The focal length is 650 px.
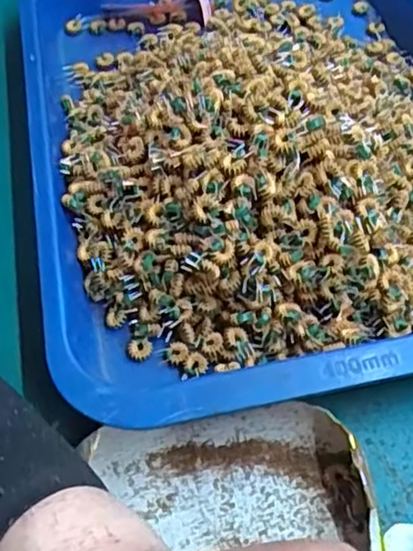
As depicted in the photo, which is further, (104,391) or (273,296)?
(273,296)

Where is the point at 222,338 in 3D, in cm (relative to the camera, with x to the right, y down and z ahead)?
(0.9, 3.3, 34.2)

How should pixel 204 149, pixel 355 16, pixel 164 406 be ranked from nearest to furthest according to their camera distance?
pixel 164 406, pixel 204 149, pixel 355 16

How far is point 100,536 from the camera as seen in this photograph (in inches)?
8.00

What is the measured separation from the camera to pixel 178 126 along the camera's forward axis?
1.146 ft

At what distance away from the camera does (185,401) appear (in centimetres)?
29.9

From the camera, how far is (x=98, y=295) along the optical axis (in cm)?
36.6

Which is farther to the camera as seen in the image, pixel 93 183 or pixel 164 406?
pixel 93 183

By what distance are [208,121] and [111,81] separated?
0.150 metres

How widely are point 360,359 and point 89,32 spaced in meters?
0.349

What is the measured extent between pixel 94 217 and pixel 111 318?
0.060 metres

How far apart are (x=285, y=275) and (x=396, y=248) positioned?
0.067m

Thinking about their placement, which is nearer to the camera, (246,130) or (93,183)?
(246,130)

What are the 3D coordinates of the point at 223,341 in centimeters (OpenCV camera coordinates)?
(0.9, 3.5, 34.3)

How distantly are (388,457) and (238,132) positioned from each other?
183 mm

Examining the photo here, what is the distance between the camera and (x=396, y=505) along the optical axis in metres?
0.314

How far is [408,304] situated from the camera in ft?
1.132

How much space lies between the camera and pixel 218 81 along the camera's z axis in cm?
36.0

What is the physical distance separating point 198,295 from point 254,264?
0.124 feet

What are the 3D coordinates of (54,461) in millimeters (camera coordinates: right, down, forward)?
(-55, 67, 235)

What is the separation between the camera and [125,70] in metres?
0.469

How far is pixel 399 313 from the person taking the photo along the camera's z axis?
33.8cm

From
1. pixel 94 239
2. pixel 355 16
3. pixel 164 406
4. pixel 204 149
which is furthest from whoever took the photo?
pixel 355 16
